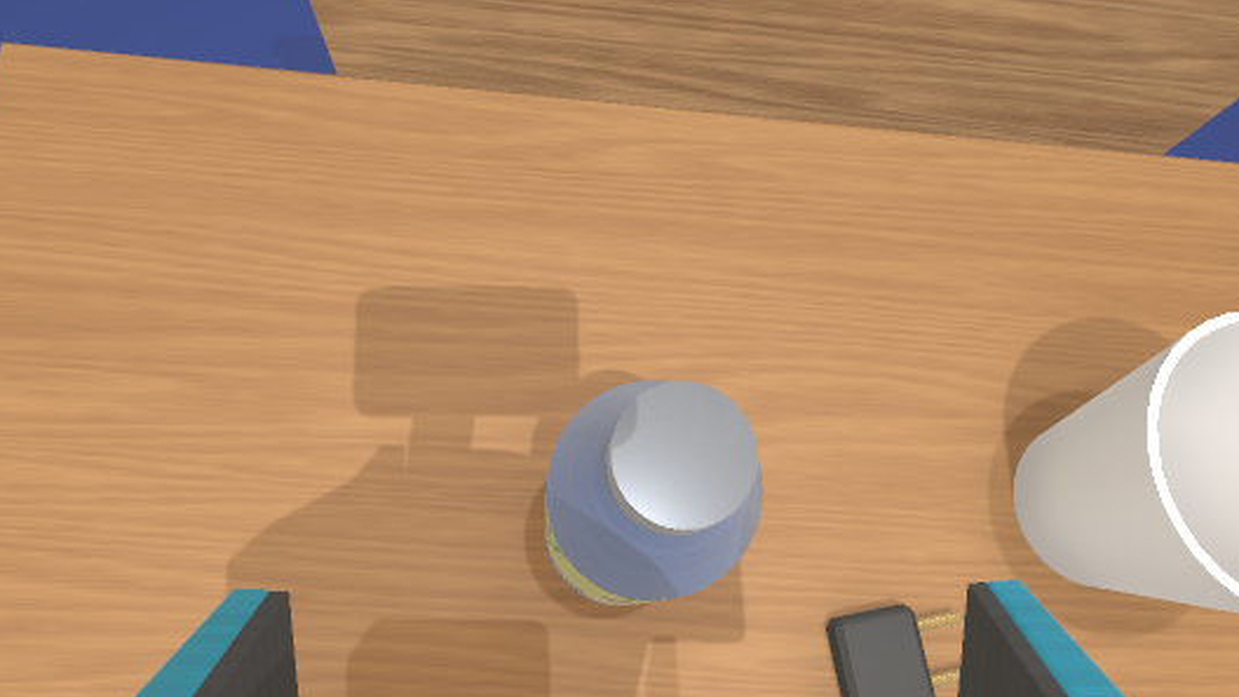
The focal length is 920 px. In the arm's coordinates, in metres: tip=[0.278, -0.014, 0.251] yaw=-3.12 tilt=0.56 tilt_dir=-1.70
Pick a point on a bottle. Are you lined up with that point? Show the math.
Bottle: pixel (662, 484)
Going straight down, the gripper lands at: (572, 630)
Error right in the image: about 0.013 m
Error up in the image: about 0.029 m
Image right, in the arm's axes = (cos(yaw), sin(yaw)) = (cos(-3.12), sin(-3.12)) = (-1.000, -0.022)
Image up, in the arm's axes = (-sin(yaw), cos(yaw)) = (0.022, -1.000)
Move = error right * image right + error up * image up = 0.013 * (-1.000, -0.022) + 0.029 * (0.022, -1.000) = (-0.012, -0.029) m
Target = tip + move = (0.278, -0.014) + (-0.012, -0.029) = (0.266, -0.043) m
Distance to move = sqrt((-0.012)^2 + (-0.029)^2) = 0.031 m
Lined up (within 0.02 m)? 0.031 >= 0.02, so no
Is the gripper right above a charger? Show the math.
Charger: pixel (885, 662)
Going straight down, the gripper lands at: (572, 630)
Error right in the image: about 0.107 m
Error up in the image: about -0.012 m
Image right, in the arm's axes = (cos(yaw), sin(yaw)) = (cos(-3.12), sin(-3.12)) = (-1.000, -0.022)
Image up, in the arm's axes = (-sin(yaw), cos(yaw)) = (0.022, -1.000)
Move = error right * image right + error up * image up = 0.107 * (-1.000, -0.022) + (-0.012) * (0.022, -1.000) = (-0.107, 0.010) m
Target = tip + move = (0.278, -0.014) + (-0.107, 0.010) = (0.171, -0.004) m
Distance to move = sqrt((-0.107)^2 + 0.010^2) = 0.107 m
Lined up (within 0.02 m)? 0.107 >= 0.02, so no
